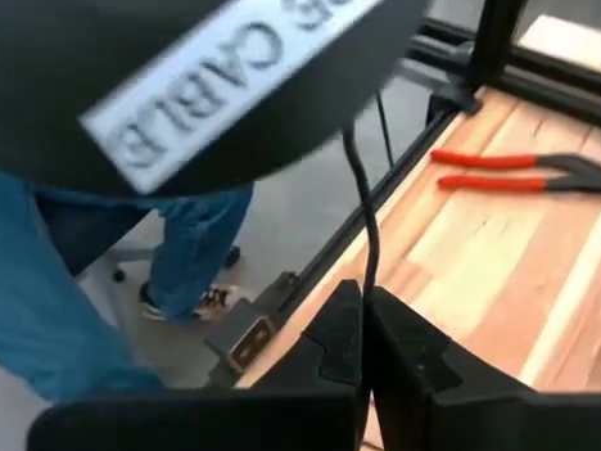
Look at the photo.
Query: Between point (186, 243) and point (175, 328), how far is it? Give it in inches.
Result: ~17.6 inches.
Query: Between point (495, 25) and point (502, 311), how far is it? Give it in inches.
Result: ~12.4 inches.
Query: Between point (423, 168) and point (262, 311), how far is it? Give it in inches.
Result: ~9.5 inches.
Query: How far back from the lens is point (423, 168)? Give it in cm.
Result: ~45.1 centimeters.
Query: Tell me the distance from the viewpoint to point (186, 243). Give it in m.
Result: ~0.819 meters.
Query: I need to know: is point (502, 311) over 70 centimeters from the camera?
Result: No.
